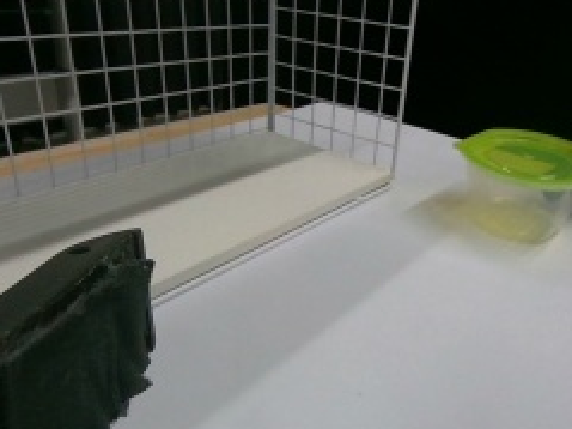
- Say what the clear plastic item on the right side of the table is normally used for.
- It is normally used for storing food.
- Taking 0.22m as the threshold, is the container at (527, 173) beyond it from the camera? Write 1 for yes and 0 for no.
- 1
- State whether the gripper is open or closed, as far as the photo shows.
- Can't tell; only one finger visible
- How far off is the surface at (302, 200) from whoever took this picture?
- Estimated at 0.413m.
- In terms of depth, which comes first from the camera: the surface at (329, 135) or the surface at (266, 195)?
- Looks like the surface at (266, 195).
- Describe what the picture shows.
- A dark gripper finger is in the foreground over a white table, with a white wire grid rack standing on it and a clear plastic container with a green lid to the right.
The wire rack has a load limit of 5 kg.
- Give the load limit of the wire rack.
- The load limit of the wire rack is 5 kg.
